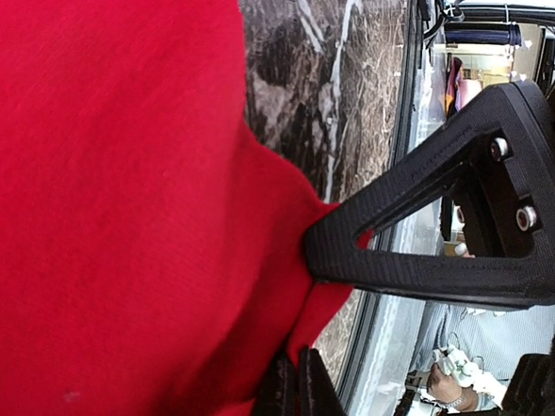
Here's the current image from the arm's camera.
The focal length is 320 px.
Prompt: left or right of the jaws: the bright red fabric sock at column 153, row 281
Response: left

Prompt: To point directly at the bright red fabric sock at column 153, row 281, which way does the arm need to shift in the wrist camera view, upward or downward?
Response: up

